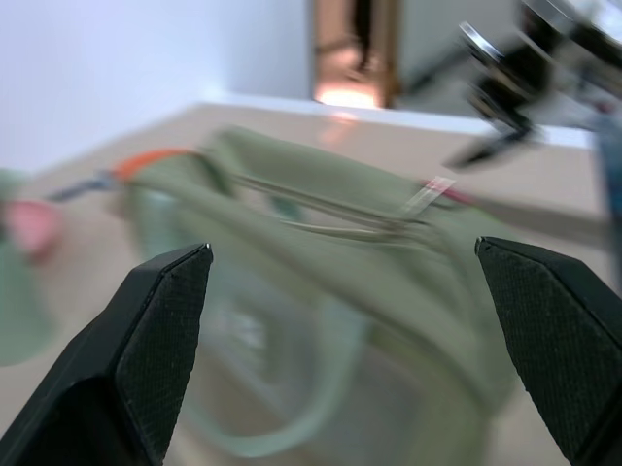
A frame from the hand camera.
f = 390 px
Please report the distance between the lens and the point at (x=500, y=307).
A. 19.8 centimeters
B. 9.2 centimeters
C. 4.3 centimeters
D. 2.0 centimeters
B
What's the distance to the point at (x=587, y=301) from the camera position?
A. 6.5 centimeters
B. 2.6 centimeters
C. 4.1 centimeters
A
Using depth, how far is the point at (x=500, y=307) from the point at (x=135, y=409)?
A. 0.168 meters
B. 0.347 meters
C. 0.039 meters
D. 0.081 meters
D
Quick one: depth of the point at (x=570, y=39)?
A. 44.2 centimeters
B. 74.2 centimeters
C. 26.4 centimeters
C
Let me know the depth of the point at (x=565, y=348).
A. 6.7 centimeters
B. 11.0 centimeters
A
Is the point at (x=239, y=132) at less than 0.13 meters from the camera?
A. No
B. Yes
A
